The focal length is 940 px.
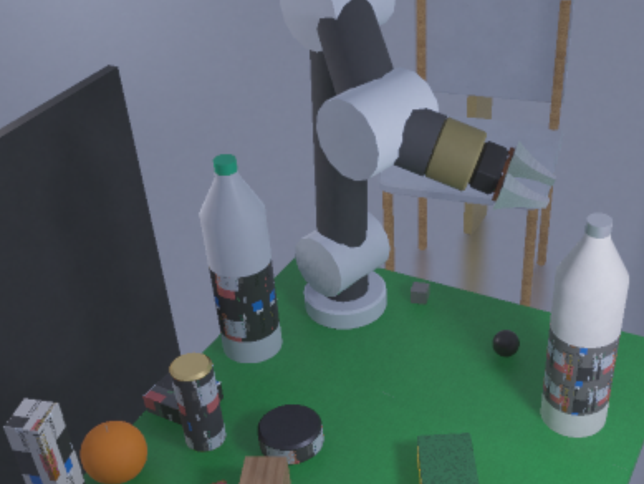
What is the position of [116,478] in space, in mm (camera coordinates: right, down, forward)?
(-254, 292, 1164)

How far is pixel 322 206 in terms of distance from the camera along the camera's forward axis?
1345mm

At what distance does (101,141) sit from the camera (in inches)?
64.34

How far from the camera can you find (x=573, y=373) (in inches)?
45.15

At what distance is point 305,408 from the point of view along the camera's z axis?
4.064 feet

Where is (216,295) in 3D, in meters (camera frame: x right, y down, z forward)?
(-0.148, 0.076, 1.334)

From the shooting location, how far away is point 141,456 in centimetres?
117.8

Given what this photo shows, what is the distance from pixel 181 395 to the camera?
1.178 metres

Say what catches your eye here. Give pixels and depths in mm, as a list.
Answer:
- sponge [447,474]: 1118 mm
- box [50,471]: 1026 mm
- can [197,401]: 1180 mm

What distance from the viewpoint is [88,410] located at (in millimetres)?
1750

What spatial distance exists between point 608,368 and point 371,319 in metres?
0.401

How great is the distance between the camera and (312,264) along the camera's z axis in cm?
139.9

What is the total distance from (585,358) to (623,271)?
0.121 m
